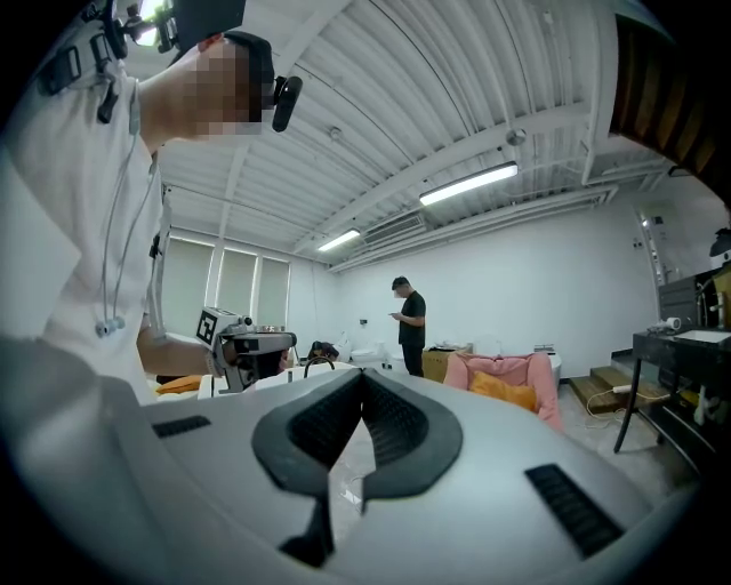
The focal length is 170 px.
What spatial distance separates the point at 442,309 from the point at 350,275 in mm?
2743

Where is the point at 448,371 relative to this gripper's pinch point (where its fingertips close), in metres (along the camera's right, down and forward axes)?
(0.519, 0.482, 0.859)

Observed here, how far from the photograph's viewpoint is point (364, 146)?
5.188 feet

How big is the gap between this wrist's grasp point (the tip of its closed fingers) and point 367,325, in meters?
4.19

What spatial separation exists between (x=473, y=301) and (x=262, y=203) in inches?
152.46

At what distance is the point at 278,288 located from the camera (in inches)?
156.85

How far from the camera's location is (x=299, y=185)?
2.13 m

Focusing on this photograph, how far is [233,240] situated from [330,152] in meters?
3.19

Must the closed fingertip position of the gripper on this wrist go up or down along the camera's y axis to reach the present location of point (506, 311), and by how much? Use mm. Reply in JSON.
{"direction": "down", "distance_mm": 324}

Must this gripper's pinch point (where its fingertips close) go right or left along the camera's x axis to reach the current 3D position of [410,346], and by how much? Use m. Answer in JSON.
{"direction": "right", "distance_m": 0.532}

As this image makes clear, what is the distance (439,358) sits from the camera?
2.13 metres

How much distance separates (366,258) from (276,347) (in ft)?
12.37

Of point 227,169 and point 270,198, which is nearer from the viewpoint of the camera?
point 227,169

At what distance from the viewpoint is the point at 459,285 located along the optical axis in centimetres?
282.9

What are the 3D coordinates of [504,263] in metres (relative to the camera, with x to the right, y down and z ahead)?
(2.211, -0.383, 2.340)

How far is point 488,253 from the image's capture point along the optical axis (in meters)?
2.53

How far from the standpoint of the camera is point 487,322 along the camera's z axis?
7.972 ft

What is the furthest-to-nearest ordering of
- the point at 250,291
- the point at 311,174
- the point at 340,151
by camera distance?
the point at 250,291 → the point at 311,174 → the point at 340,151

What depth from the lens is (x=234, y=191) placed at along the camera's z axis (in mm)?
2028

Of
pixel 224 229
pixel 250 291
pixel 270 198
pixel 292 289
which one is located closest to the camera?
pixel 270 198

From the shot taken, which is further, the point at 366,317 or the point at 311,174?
the point at 366,317

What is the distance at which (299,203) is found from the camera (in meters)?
2.54

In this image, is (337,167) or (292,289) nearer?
(337,167)

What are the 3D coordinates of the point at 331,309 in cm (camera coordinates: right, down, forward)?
(-102.1, 63.6, 490.6)

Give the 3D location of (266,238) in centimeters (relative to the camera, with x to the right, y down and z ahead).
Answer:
(-232.1, -113.1, 358.7)

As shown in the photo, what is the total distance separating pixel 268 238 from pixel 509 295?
487.9cm

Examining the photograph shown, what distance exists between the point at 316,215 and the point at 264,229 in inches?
51.04
